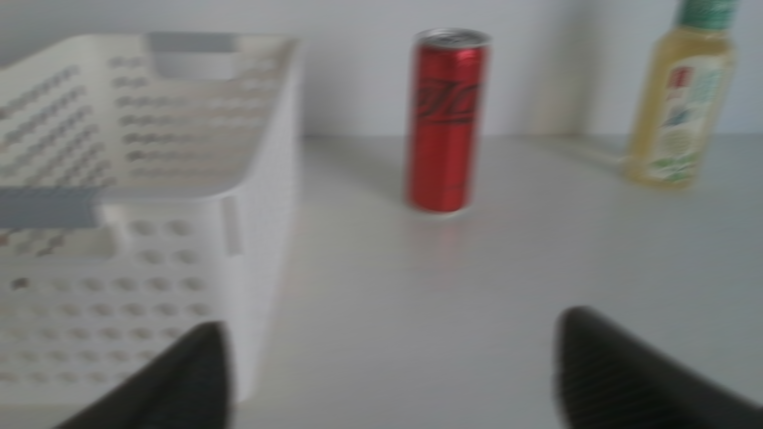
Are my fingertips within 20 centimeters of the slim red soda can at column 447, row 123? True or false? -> False
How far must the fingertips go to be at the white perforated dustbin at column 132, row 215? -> About 14.6 centimeters
